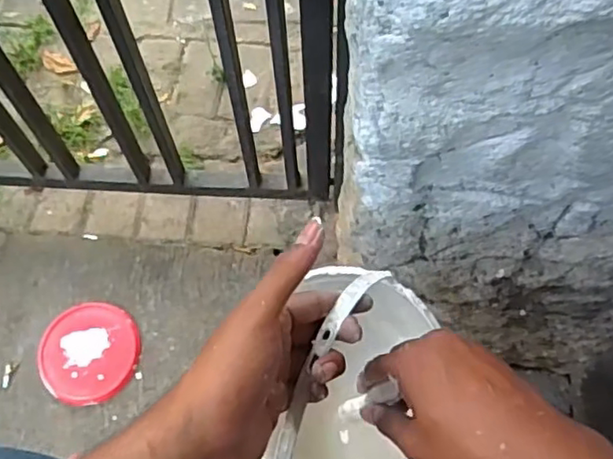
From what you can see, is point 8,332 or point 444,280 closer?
point 444,280

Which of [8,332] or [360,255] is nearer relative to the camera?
[360,255]

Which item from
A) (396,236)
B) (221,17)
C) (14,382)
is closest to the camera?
(396,236)

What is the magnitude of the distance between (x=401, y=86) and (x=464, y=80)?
0.046 m

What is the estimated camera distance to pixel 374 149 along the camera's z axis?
55.1cm

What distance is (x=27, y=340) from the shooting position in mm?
1158

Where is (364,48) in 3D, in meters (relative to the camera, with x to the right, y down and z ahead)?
(0.042, -0.130, 0.449)

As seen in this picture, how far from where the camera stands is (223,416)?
307 millimetres

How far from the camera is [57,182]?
1182 mm

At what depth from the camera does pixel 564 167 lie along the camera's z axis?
53.9 cm

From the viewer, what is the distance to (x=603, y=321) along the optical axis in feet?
2.817

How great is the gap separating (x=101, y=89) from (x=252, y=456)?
71.5 centimetres

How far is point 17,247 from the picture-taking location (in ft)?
4.084

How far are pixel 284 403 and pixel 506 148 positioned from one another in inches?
10.99

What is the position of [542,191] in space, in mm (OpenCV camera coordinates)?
(217, -35, 577)

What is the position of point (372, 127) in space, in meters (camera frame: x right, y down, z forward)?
(0.056, -0.086, 0.525)

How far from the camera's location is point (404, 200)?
61.1 cm

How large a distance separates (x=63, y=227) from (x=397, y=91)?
0.966 metres

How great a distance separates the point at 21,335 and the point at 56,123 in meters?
0.453

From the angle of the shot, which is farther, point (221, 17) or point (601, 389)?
point (601, 389)

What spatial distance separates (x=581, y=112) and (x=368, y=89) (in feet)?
0.526

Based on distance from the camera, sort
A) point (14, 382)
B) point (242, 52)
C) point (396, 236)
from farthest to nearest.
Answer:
point (242, 52) > point (14, 382) > point (396, 236)

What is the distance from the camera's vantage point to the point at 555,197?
0.582 m
